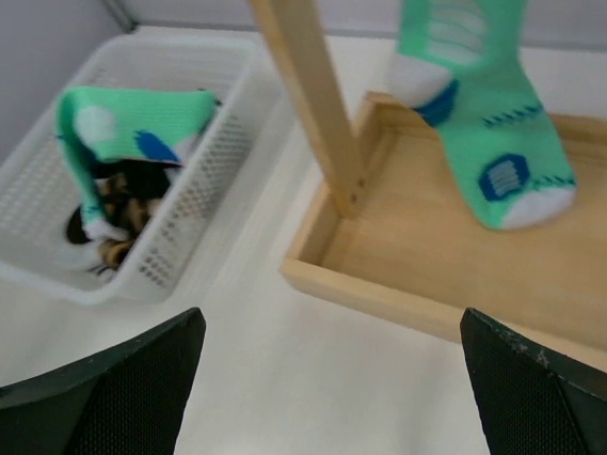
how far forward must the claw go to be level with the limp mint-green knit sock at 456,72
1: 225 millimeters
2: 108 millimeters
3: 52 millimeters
1
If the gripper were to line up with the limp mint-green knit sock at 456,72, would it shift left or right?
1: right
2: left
1
